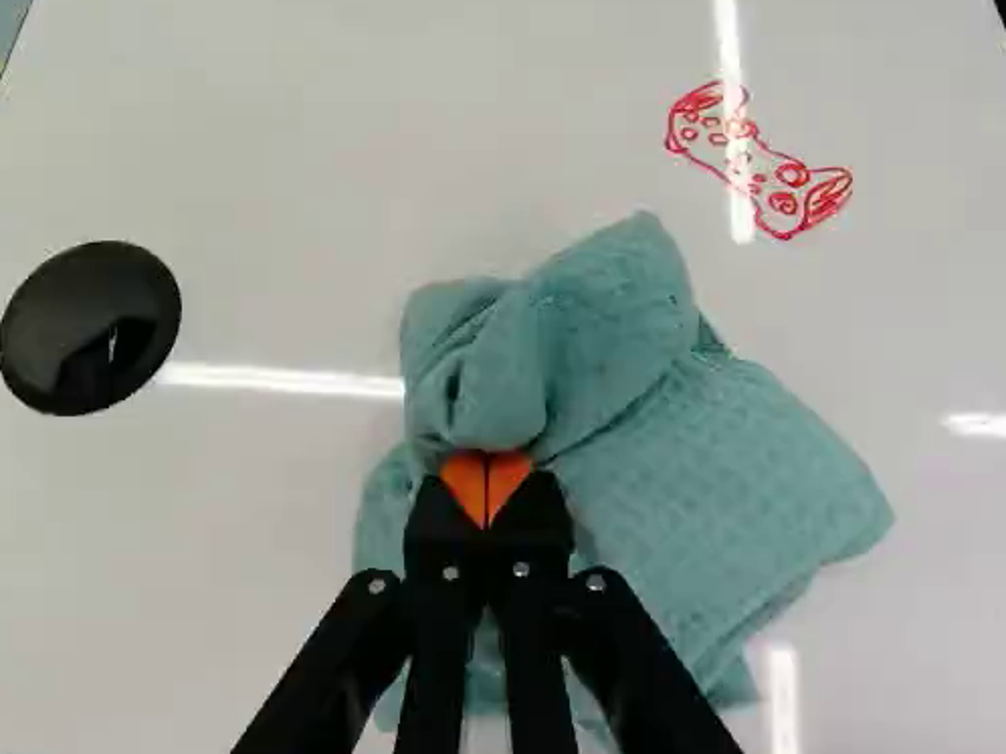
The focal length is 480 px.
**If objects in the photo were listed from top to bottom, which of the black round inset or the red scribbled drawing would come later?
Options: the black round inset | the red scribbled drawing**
the black round inset

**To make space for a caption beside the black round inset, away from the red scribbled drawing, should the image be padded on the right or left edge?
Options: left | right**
left

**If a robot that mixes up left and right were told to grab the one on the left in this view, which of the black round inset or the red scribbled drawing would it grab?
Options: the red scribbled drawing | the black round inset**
the red scribbled drawing

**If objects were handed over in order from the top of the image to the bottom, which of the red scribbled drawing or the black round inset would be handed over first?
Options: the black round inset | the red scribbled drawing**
the red scribbled drawing

